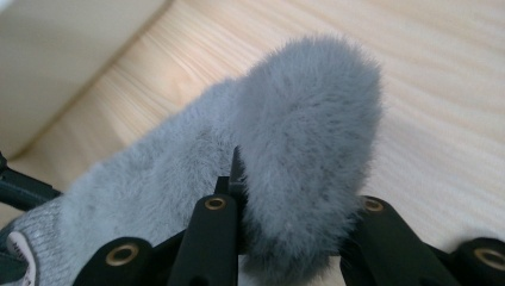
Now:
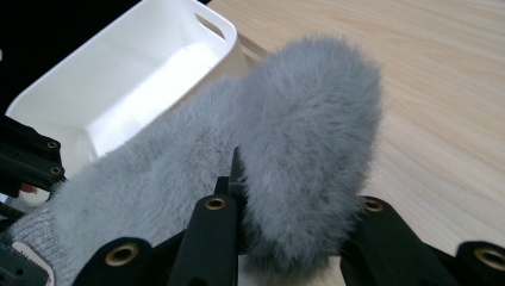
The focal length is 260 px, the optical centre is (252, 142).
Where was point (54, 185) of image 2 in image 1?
moved
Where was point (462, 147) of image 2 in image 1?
[417, 16]
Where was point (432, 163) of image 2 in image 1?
[382, 41]
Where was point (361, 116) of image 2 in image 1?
moved
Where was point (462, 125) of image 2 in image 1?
out of view
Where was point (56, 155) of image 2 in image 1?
moved
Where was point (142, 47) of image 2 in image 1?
out of view
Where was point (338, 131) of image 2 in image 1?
moved
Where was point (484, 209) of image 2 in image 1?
[440, 82]
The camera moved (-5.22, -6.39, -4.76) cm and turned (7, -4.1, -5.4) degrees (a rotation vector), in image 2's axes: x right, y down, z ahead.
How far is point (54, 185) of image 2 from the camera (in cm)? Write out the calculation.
Match in image 1: it moved, so can't triangulate
Depth ≈ 17.5 cm
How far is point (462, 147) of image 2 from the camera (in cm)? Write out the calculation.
Match in image 1: (417, 16)
Lens distortion: small
Corrected for the turn = (417, 16) rotated by (-7, 4.1, 5.4) degrees = (446, 65)
Shift in y = 65 − 147 = -82 px
Pixels from centre = 65 − 142 = -77 px
Depth = (focal length × move down − pixels from centre × move ahead) / shift = (260 × (-6.39) − (-77) × (-4.76)) / (-82) = (-1661.4 − 366.52) / (-82) = -2027.92 / (-82) = 24.7 cm
